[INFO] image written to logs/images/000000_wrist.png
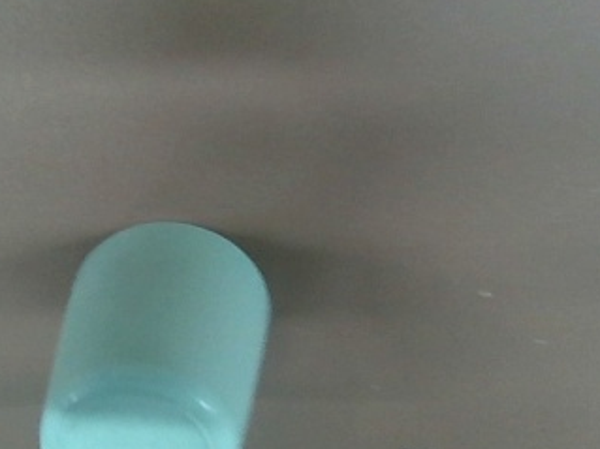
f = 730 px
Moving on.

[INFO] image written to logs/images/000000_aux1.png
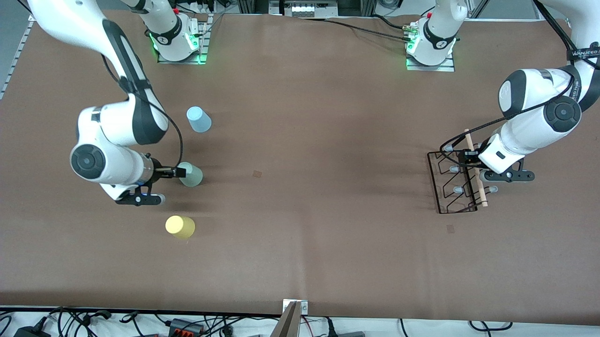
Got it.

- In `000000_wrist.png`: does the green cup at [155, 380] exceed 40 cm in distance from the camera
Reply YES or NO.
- NO
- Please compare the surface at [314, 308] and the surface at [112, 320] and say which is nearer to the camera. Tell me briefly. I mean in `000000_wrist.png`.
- I'd say the surface at [112, 320].
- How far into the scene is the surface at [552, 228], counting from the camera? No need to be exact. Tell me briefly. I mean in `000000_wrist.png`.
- It's about 27 cm away.
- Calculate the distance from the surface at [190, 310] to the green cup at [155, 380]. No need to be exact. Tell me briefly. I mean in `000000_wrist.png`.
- Just about 3 cm.
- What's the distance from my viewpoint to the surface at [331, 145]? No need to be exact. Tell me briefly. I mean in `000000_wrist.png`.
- I'd estimate 26 cm.
